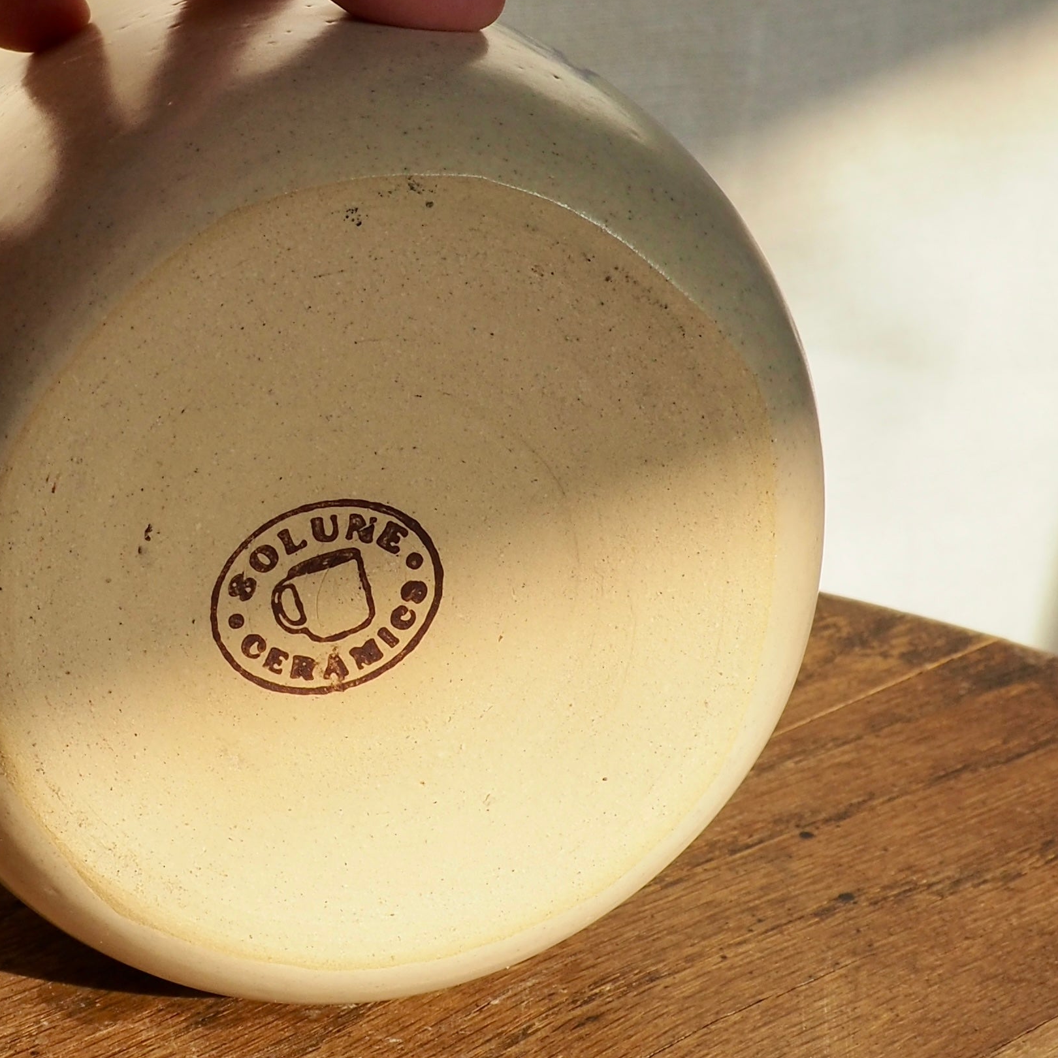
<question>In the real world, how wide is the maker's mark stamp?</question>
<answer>Roughly 1.0 in</answer>
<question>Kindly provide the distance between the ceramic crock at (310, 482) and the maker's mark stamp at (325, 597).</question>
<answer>Roughly 0.5 in</answer>
